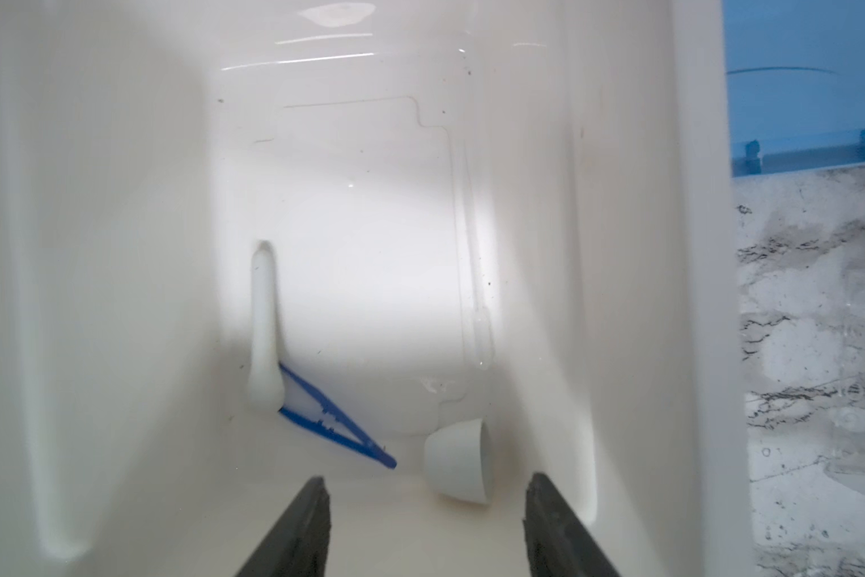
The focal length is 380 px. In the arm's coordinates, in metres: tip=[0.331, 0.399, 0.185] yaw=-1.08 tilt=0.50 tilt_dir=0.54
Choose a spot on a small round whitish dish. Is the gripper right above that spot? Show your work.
Small round whitish dish: pixel (458, 471)
Going straight down, the gripper lands at: (425, 372)
Gap right in the image ≈ 0.020 m
Gap up in the image ≈ -0.049 m
Image right, in the arm's axes = (cos(yaw), sin(yaw)) = (cos(-1.08), sin(-1.08)) = (0.471, -0.882)
Image up, in the arm's axes = (-sin(yaw), cos(yaw)) = (0.882, 0.471)
Move = gap right × image right + gap up × image up = 0.020 × (0.471, -0.882) + (-0.049) × (0.882, 0.471) = (-0.034, -0.041) m
Goal = tip + move = (0.331, 0.399) + (-0.034, -0.041) = (0.297, 0.358) m
Length of the move = √((-0.034)² + (-0.041)²) = 0.053 m
Lined up (within 0.02 m)? 0.053 ≥ 0.02, so no
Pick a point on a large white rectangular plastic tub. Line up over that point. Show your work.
Large white rectangular plastic tub: pixel (458, 123)
Going straight down, the gripper lands at: (425, 372)
Gap right in the image ≈ 0.024 m
Gap up in the image ≈ 0.159 m
Image right, in the arm's axes = (cos(yaw), sin(yaw)) = (cos(-1.08), sin(-1.08)) = (0.471, -0.882)
Image up, in the arm's axes = (-sin(yaw), cos(yaw)) = (0.882, 0.471)
Move = gap right × image right + gap up × image up = 0.024 × (0.471, -0.882) + 0.159 × (0.882, 0.471) = (0.152, 0.054) m
Goal = tip + move = (0.331, 0.399) + (0.152, 0.054) = (0.483, 0.453) m
Length of the move = √(0.152² + 0.054²) = 0.161 m
Lined up before moving (within 0.02 m)? 0.161 ≥ 0.02, so no
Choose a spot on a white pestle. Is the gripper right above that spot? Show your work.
White pestle: pixel (265, 377)
Going straight down, the gripper lands at: (425, 372)
Gap right in the image ≈ -0.110 m
Gap up in the image ≈ -0.002 m
Image right, in the arm's axes = (cos(yaw), sin(yaw)) = (cos(-1.08), sin(-1.08)) = (0.471, -0.882)
Image up, in the arm's axes = (-sin(yaw), cos(yaw)) = (0.882, 0.471)
Move = gap right × image right + gap up × image up = -0.110 × (0.471, -0.882) + (-0.002) × (0.882, 0.471) = (-0.054, 0.096) m
Goal = tip + move = (0.331, 0.399) + (-0.054, 0.096) = (0.277, 0.495) m
Length of the move = √((-0.054)² + 0.096²) = 0.110 m
Lined up (within 0.02 m)? 0.110 ≥ 0.02, so no
